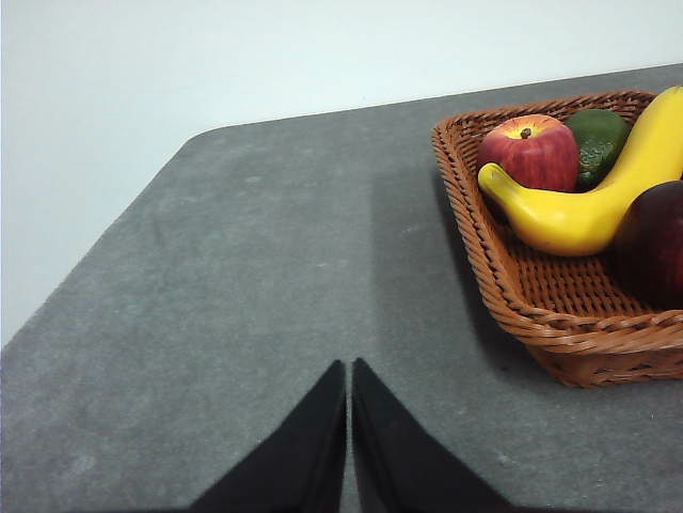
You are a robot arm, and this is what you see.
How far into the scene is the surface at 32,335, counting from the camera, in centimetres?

35.3 cm

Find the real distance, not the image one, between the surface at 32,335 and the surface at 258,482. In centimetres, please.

35.4 cm

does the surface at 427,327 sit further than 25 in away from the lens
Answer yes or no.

no

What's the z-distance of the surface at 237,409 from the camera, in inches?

10.5 in

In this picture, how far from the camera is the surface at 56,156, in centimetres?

73.9 cm

